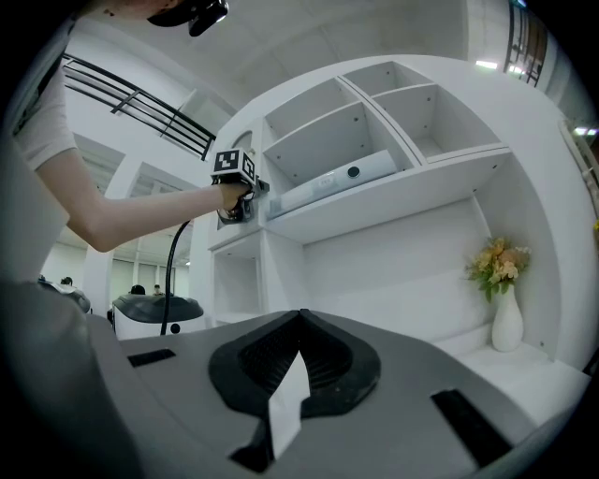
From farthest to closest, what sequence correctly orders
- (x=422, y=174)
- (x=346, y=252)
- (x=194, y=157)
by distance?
(x=194, y=157) > (x=346, y=252) > (x=422, y=174)

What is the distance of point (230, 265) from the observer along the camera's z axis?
0.538m

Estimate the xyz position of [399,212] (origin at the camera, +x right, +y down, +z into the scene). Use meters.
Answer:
(0.301, -0.087, 0.372)

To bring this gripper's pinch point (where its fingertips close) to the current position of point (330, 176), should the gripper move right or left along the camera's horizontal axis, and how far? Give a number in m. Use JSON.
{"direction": "right", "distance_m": 0.077}

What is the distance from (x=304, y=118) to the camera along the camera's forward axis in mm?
598

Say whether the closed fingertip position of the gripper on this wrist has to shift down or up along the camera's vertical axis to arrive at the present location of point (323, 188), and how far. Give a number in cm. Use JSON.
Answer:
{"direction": "up", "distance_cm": 17.1}

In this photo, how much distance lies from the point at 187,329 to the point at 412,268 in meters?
1.020

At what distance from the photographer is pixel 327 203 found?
0.297 metres

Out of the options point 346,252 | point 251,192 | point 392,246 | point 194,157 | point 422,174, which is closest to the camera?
point 422,174

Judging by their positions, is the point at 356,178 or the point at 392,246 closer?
the point at 356,178

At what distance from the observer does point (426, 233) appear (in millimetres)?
361

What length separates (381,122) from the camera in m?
0.268

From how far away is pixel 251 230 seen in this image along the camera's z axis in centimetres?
38.7

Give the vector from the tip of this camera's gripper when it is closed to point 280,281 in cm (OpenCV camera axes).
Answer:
(-4.5, 5.6, 27.2)

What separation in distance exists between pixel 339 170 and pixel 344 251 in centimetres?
28.5

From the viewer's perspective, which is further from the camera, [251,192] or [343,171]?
[251,192]

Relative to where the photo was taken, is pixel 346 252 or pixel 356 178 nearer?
pixel 356 178

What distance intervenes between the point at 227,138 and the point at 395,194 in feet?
6.603

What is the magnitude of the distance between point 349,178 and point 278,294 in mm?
327

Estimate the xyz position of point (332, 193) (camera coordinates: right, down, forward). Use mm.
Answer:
(73, -105, 294)

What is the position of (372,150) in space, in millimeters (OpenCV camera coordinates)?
(291, -361, 467)

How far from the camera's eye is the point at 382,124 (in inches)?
10.73

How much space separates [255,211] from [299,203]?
136mm

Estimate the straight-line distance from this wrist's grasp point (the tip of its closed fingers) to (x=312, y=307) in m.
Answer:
0.437

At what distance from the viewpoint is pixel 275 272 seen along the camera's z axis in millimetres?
373

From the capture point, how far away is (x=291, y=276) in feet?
1.430

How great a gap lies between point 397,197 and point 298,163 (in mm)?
410
